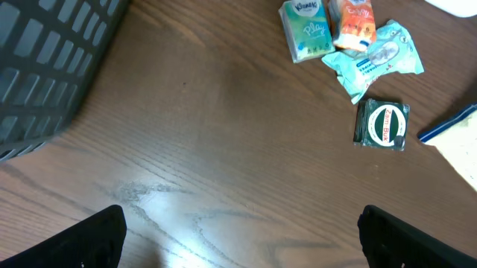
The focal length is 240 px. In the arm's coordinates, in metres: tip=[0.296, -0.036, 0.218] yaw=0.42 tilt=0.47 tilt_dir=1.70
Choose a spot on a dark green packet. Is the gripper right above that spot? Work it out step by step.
Dark green packet: at (383, 115)
Going straight down, the gripper lands at: (214, 157)
Error right in the image ≈ 0.223 m
Error up in the image ≈ 0.058 m
Image right, in the arm's axes = (cos(yaw), sin(yaw)) = (cos(0.42), sin(0.42)) = (0.913, 0.408)
Image up, in the arm's axes = (-sin(yaw), cos(yaw)) = (-0.408, 0.913)
Move = error right × image right + error up × image up = 0.223 × (0.913, 0.408) + 0.058 × (-0.408, 0.913) = (0.180, 0.144) m
Goal = tip + move = (0.296, -0.036) + (0.180, 0.144) = (0.476, 0.108) m
Length of the move = √(0.180² + 0.144²) = 0.231 m
Lined up (within 0.02 m)? 0.231 ≥ 0.02, so no
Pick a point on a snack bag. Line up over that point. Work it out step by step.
Snack bag: at (352, 15)
Going straight down, the gripper lands at: (214, 157)
Error right in the image ≈ 0.160 m
Error up in the image ≈ 0.176 m
Image right, in the arm's axes = (cos(yaw), sin(yaw)) = (cos(0.42), sin(0.42)) = (0.913, 0.408)
Image up, in the arm's axes = (-sin(yaw), cos(yaw)) = (-0.408, 0.913)
Move = error right × image right + error up × image up = 0.160 × (0.913, 0.408) + 0.176 × (-0.408, 0.913) = (0.074, 0.226) m
Goal = tip + move = (0.296, -0.036) + (0.074, 0.226) = (0.370, 0.190) m
Length of the move = √(0.074² + 0.226²) = 0.238 m
Lined up before moving (within 0.02 m)? 0.238 ≥ 0.02, so no
